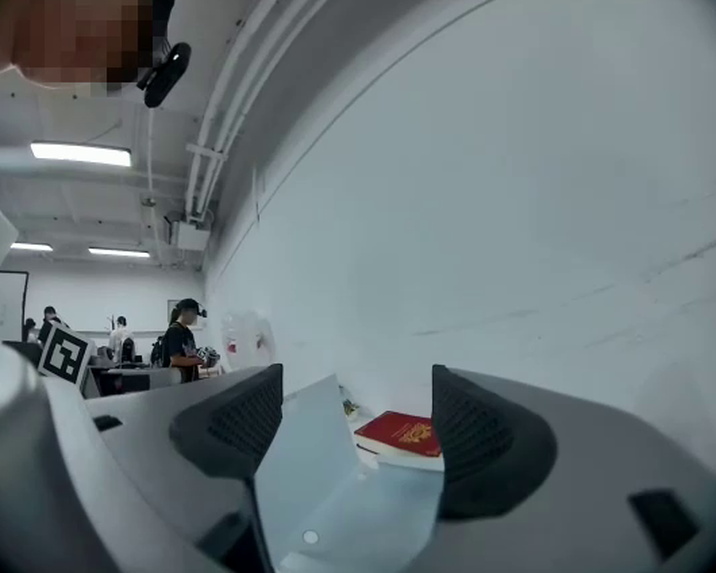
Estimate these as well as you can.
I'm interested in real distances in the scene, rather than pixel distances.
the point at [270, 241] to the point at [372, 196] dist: 37.4 in
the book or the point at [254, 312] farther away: the point at [254, 312]
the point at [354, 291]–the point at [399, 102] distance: 30.8 in
